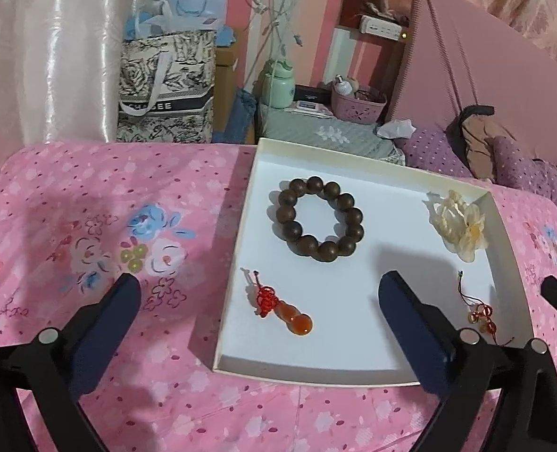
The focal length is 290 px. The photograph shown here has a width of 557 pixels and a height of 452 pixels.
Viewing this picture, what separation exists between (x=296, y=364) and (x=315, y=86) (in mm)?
1002

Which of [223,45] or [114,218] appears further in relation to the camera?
[223,45]

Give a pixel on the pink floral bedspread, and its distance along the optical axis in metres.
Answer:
(79, 224), 0.234 metres

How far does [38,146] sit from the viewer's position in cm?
28.7

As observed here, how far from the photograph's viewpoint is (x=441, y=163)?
824mm

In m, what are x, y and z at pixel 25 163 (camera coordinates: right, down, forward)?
(-0.322, -0.070, 0.262)

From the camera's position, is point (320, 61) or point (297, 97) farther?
point (297, 97)

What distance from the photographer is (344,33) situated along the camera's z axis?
82.2 cm

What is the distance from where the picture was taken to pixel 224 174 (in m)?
0.306

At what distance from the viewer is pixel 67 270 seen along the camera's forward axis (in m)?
0.203

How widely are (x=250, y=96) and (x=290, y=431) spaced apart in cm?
101.6

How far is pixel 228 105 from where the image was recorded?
81.2cm

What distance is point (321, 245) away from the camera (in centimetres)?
26.0

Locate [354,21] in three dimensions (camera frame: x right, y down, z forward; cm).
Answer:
(27.2, -67.5, 78.1)

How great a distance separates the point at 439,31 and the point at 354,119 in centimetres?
45.9

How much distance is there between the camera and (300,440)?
0.175 metres

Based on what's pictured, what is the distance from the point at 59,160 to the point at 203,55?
38.6 centimetres

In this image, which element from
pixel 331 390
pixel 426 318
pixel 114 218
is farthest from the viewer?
pixel 114 218
